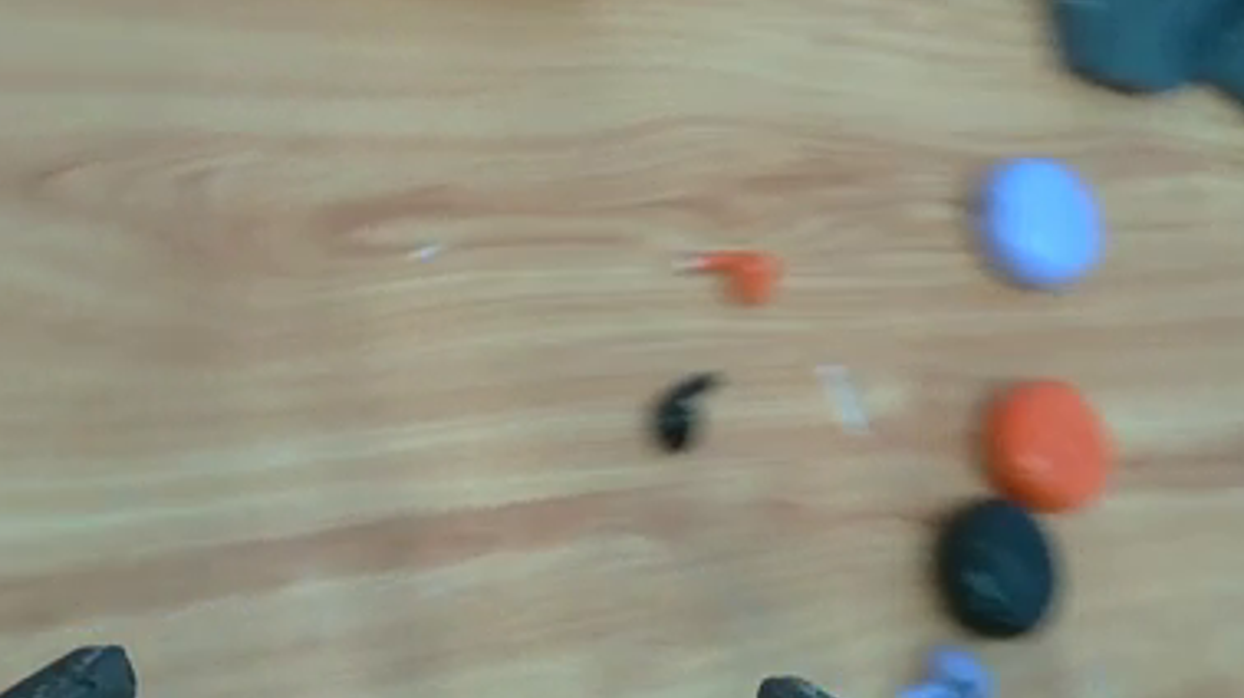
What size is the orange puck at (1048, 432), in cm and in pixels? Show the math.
Actual size ≈ 4.7 cm
Endpoints: (1048, 380), (1048, 508)
Size in the image = 508 − 380 = 128 px
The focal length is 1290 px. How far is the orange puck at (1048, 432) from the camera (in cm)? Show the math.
Depth = focal length × actual size / size in the image = 1290 × 4.7 / 128 = 47.4 cm
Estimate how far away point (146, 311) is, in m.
0.34
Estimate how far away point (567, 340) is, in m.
0.40
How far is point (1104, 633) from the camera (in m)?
0.47
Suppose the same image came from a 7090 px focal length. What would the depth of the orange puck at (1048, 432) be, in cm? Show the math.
Depth = focal length × actual size / size in the image = 7090 × 4.7 / 128 = 260.3 cm
